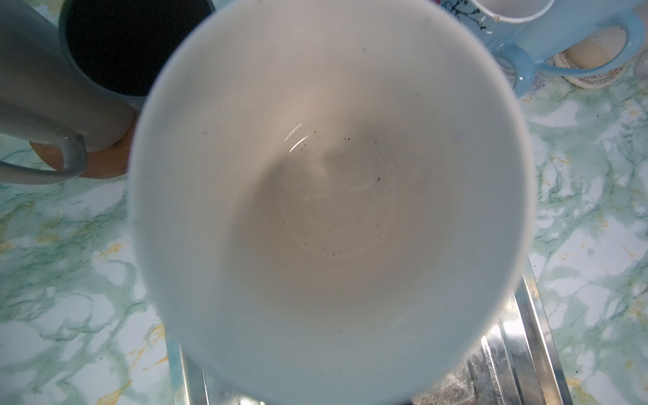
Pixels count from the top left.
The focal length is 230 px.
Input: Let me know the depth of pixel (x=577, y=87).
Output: 0.282 m
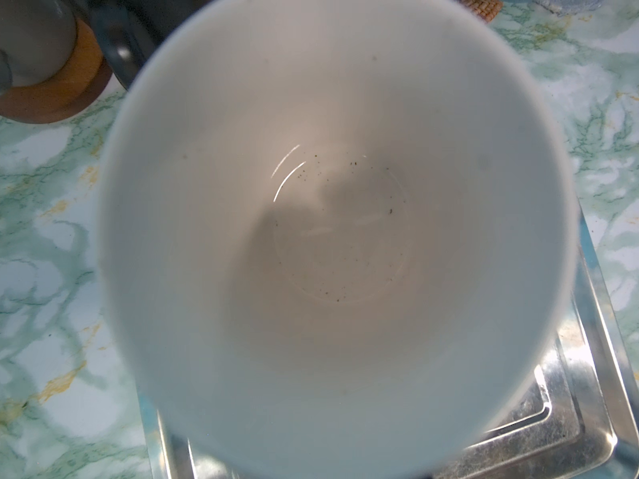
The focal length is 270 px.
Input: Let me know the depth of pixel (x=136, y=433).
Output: 0.211 m
